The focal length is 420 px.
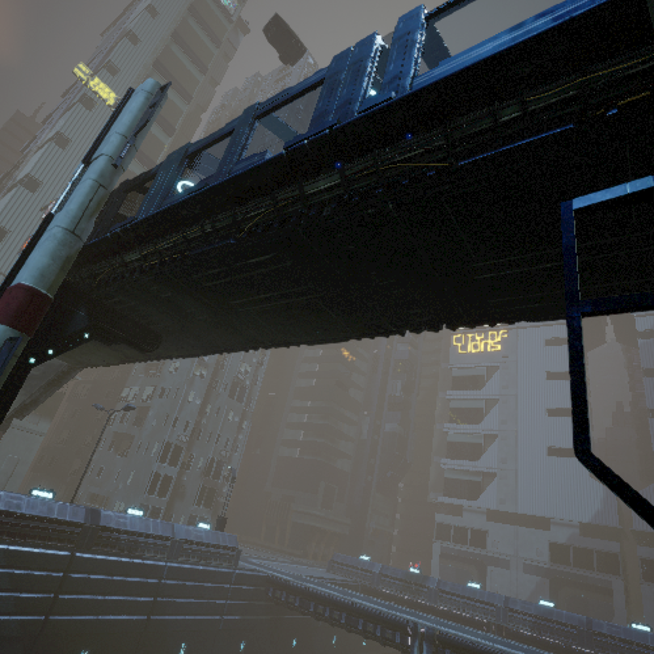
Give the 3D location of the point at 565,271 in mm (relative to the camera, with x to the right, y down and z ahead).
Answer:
(1583, -366, 2794)

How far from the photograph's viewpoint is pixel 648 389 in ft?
192

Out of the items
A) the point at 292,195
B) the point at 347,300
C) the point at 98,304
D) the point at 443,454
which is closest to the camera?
the point at 292,195

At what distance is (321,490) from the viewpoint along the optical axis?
6234 cm

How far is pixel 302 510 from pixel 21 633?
42901 millimetres

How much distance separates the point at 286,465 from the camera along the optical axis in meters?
66.5

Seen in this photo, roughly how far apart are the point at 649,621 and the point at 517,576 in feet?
46.5

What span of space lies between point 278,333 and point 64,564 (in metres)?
19.7

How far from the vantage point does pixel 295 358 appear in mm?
75527

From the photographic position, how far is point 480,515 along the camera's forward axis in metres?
62.9

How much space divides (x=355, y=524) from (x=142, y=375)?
1545 inches

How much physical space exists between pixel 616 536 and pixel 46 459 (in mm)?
74105

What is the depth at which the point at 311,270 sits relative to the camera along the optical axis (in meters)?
8.72

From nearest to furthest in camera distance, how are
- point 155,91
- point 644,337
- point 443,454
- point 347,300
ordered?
point 347,300, point 155,91, point 644,337, point 443,454

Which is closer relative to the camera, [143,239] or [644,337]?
[143,239]

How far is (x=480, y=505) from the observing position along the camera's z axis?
6365 centimetres

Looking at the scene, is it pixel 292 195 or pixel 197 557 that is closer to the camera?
pixel 292 195

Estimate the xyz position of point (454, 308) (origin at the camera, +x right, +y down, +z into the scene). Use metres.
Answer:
(2.69, -0.39, 8.90)

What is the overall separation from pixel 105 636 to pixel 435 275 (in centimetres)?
2744

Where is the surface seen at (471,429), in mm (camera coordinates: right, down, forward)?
(23945, 16985, 69851)

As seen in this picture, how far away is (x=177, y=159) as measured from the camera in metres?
11.6

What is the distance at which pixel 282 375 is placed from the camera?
72.6 m
